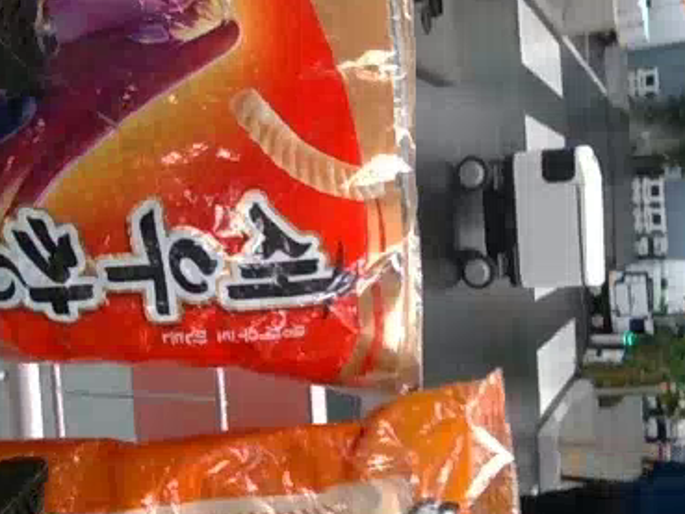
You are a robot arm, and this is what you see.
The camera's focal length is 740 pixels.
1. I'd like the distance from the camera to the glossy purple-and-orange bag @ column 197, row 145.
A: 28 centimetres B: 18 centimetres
B
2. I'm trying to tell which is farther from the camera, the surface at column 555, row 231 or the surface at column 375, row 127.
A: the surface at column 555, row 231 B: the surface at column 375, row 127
A
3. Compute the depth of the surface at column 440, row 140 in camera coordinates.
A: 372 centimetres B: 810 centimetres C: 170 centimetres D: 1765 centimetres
A
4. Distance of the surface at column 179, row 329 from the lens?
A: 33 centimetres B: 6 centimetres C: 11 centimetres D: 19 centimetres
D
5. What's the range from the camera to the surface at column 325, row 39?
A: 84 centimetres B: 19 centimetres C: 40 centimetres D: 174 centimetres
B
